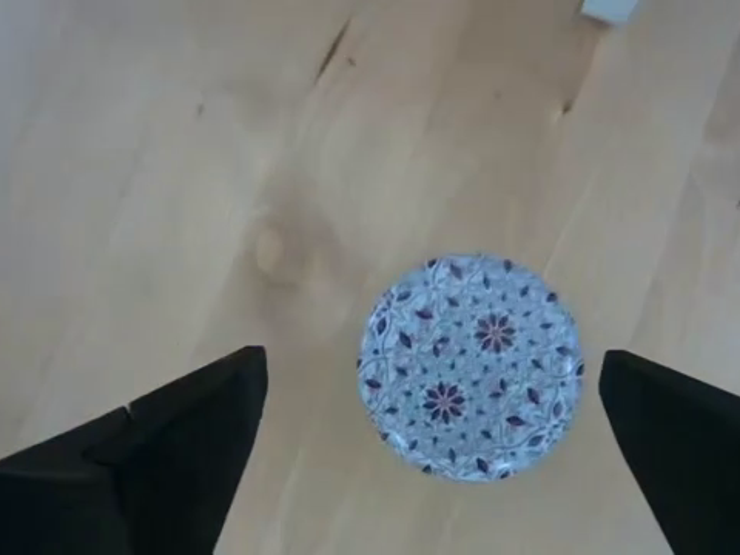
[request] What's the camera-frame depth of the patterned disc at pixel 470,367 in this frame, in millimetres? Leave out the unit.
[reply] 135
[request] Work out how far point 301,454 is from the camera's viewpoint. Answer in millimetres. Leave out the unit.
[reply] 176
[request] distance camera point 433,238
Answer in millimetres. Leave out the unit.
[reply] 182
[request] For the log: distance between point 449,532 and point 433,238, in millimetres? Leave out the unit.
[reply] 103
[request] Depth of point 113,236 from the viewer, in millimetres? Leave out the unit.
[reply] 187
